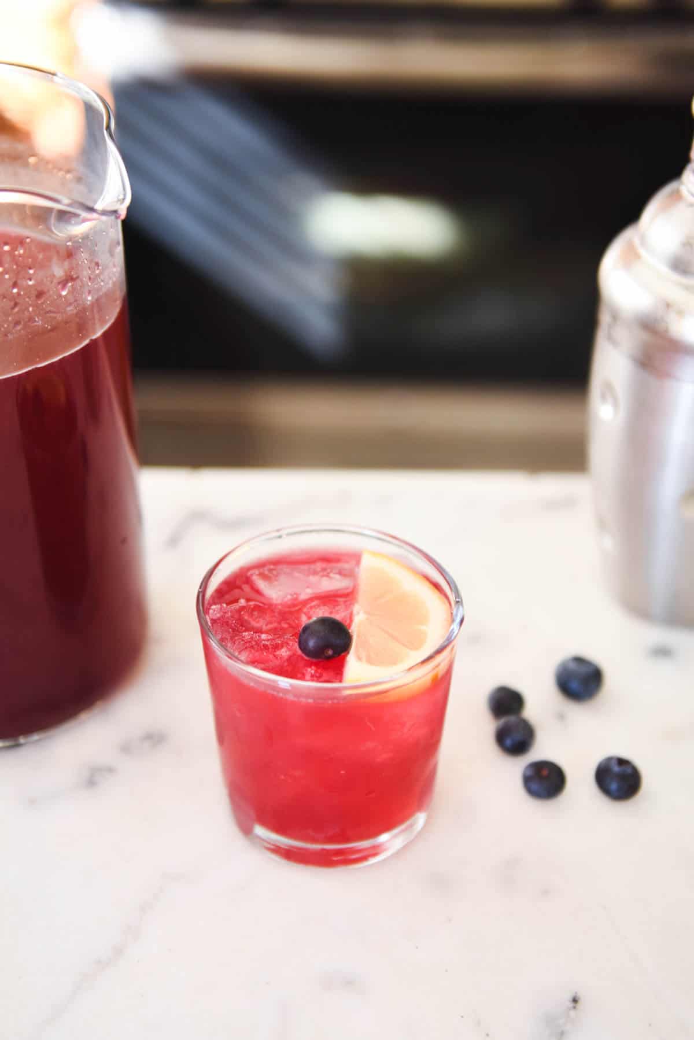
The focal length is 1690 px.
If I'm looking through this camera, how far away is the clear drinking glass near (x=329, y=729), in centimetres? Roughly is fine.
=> 52 centimetres
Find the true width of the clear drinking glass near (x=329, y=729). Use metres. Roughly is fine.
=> 0.07 metres
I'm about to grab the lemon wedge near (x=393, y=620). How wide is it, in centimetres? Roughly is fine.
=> 3 centimetres
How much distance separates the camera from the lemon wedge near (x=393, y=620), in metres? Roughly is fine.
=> 0.55 metres
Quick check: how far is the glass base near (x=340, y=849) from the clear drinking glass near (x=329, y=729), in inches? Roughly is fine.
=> 2 inches
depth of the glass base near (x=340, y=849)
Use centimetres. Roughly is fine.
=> 55 centimetres
